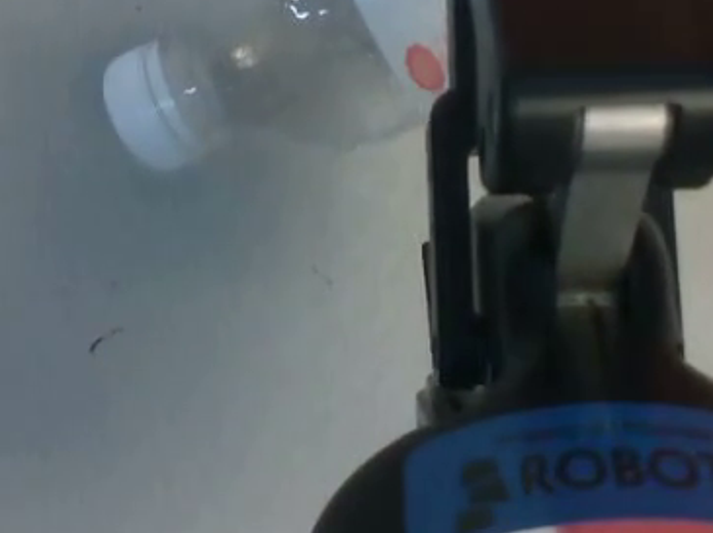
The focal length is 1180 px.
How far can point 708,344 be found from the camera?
42.5 centimetres

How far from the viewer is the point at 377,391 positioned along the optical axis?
0.43 m

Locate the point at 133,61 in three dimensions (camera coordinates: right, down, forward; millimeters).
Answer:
(-56, -51, 295)

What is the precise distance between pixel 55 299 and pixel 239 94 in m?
0.13

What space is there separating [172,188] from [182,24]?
58mm

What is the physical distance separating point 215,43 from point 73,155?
0.235ft

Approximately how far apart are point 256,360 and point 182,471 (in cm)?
6.8

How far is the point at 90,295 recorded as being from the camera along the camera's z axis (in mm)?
391

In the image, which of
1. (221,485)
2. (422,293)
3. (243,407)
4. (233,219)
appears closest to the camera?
(233,219)

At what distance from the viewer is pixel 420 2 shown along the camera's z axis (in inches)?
10.04

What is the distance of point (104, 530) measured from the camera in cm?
47.8

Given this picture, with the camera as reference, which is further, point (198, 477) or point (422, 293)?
point (198, 477)

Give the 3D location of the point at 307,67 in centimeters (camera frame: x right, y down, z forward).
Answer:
(-1.2, -4.7, 27.9)

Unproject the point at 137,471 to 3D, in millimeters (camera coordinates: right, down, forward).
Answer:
(-83, 78, 455)

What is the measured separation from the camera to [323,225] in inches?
14.81

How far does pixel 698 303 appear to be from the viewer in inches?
16.15

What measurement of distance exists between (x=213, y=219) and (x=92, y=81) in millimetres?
61

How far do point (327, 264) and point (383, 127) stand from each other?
0.348 feet

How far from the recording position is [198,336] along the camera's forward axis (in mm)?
408

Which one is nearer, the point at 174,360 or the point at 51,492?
the point at 174,360

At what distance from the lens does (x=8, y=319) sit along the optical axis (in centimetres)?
39.7

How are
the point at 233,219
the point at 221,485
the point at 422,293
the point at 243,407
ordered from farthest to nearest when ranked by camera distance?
the point at 221,485
the point at 243,407
the point at 422,293
the point at 233,219

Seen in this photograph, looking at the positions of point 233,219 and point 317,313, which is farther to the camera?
point 317,313
